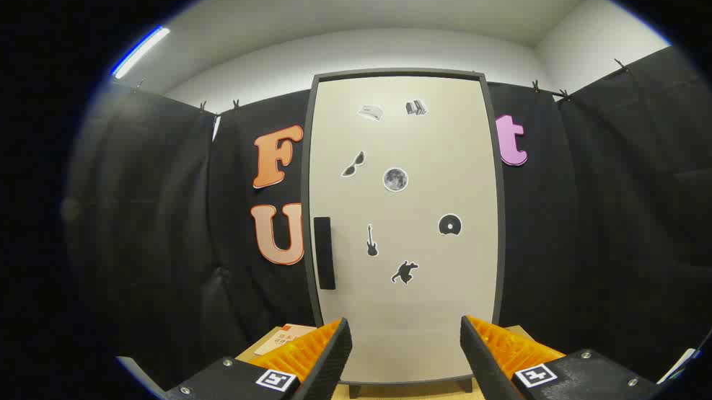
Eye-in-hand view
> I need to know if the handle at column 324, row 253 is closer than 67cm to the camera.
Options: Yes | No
Yes
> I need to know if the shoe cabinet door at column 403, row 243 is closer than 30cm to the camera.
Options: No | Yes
No
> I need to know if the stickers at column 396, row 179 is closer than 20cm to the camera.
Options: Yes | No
No
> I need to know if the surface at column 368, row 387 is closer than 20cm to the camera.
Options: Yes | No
No
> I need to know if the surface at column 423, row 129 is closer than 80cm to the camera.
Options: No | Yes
Yes
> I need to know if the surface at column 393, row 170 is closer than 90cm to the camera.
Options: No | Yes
Yes
